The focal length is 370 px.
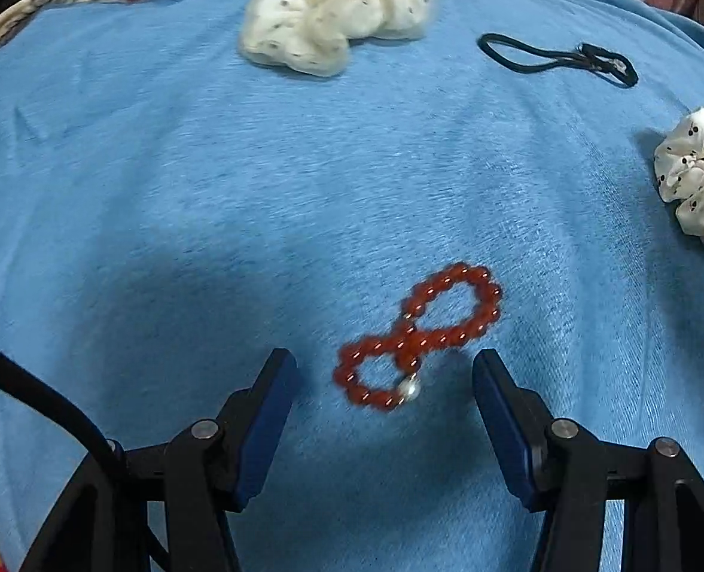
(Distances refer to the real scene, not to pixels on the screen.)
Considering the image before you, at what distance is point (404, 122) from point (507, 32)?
0.15 meters

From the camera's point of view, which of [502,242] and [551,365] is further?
[502,242]

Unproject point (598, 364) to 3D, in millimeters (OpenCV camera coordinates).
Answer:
(97, 33, 120)

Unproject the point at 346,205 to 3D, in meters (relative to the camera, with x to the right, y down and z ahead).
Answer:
(-0.002, -0.033, 0.148)

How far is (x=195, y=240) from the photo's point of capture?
139mm

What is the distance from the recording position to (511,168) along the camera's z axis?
0.510 ft

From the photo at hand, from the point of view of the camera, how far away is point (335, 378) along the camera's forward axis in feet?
0.40

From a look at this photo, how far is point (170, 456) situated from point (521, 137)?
197 millimetres

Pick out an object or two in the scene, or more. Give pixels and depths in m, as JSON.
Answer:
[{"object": "blue terry cloth", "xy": [149, 195], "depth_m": 0.147}]

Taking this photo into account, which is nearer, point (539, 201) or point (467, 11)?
point (539, 201)

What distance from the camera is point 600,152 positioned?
0.17m

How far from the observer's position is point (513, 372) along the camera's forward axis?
0.12 metres

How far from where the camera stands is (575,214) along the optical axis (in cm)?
14.8

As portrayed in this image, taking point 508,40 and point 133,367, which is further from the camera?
point 508,40

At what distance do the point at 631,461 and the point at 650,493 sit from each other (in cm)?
1.3

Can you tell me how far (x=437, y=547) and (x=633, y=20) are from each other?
543mm

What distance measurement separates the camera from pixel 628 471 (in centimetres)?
5.8

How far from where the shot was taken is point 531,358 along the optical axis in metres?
0.12
